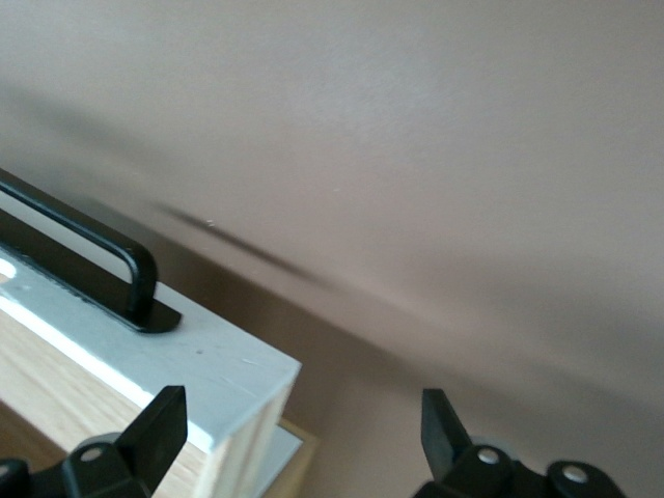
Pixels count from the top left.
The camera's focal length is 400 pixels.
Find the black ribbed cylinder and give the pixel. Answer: can't see any black ribbed cylinder
handle visible? Answer: yes
Find the real distance, not the image one, between the surface at <412, 24> and the surface at <346, 130>. Answer: about 8.4 cm
How far off is the surface at <431, 214> from whoever took this picture? Answer: about 29.1 cm
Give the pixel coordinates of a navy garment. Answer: no navy garment in this image
